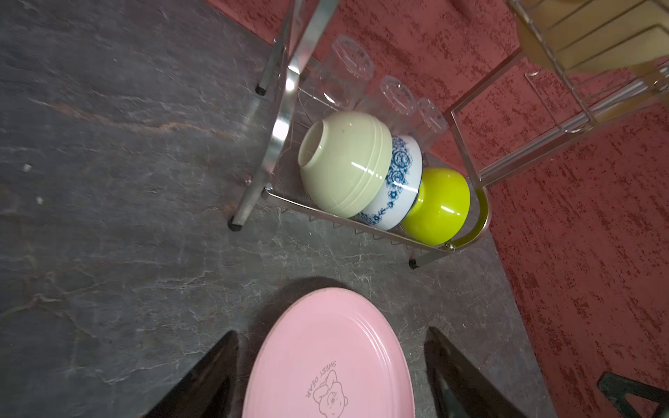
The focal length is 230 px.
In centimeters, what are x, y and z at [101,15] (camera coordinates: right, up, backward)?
(-28.0, 22.0, -28.6)

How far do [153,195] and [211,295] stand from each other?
4.38 inches

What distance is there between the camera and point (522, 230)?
69.1cm

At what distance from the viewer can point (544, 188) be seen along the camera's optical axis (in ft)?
2.210

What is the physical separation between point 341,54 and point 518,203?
71.9 cm

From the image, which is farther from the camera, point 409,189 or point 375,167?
point 409,189

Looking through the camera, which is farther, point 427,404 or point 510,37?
point 510,37

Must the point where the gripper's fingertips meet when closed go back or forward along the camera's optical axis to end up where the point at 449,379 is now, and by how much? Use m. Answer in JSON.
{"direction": "back", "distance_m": 0.018}

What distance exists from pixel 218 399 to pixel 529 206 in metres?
0.876

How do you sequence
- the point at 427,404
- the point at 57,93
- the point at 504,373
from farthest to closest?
the point at 504,373, the point at 427,404, the point at 57,93

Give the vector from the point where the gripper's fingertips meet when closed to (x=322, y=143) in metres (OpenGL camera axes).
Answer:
(-0.008, 0.109, -0.135)

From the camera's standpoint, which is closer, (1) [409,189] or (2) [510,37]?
(1) [409,189]

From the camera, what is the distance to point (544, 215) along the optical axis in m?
0.656

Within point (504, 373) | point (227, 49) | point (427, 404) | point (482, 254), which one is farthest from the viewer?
point (482, 254)

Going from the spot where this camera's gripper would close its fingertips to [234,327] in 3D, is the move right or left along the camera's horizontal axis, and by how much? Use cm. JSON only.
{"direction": "left", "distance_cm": 9.4}

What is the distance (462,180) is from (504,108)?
0.448 metres

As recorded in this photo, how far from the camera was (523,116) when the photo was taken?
2.086ft

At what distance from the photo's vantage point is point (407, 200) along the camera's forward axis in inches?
10.13

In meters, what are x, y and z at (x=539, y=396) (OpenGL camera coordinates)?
(0.433, -0.366, -0.487)

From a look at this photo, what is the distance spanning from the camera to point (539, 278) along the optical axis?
0.628 m

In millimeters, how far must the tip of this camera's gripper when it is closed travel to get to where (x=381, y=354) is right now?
242

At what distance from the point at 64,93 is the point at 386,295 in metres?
0.435

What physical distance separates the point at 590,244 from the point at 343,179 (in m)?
0.711

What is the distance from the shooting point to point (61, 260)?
0.182 m

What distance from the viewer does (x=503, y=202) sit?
0.755 metres

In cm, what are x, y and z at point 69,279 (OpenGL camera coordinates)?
(-20.1, -5.2, -18.0)

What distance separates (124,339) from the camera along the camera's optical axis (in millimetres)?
183
